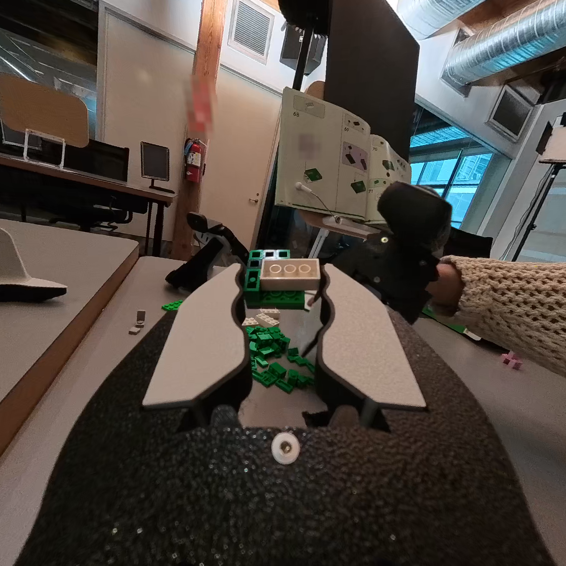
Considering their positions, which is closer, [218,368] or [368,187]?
[218,368]

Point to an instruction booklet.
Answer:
(321, 159)

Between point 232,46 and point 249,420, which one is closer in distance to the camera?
point 249,420

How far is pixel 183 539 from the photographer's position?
1.51 inches

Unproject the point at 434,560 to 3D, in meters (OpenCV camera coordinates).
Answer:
(0.023, 0.043, 0.037)

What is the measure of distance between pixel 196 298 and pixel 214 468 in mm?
64

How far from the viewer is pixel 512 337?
0.740 ft

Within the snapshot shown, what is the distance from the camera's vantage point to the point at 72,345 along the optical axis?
19.8 centimetres

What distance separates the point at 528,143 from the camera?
3.309 metres

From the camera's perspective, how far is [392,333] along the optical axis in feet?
0.272

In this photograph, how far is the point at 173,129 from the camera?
120.83 inches

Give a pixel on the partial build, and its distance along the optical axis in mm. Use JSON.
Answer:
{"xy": [275, 281], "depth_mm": 126}

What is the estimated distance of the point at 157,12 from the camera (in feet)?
8.599

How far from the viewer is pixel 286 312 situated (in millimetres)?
397

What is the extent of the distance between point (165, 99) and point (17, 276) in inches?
148.21

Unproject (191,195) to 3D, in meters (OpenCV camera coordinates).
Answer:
(-0.851, -0.815, 2.207)

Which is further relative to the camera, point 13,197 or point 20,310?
point 13,197

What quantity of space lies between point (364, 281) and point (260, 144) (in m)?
3.888

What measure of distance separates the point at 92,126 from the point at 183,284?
3.783 meters
